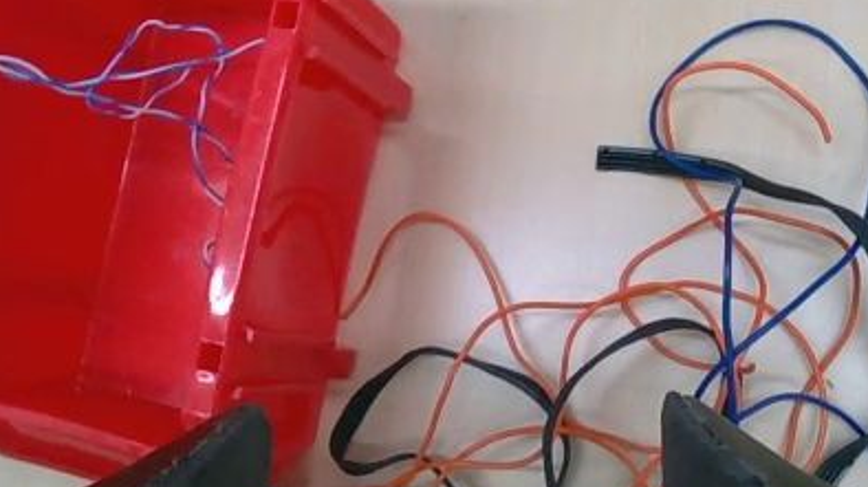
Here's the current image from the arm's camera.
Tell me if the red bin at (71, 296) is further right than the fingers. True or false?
False.
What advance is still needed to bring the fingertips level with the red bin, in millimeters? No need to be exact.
Approximately 121 mm.
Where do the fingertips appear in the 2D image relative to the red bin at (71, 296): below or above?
Below.
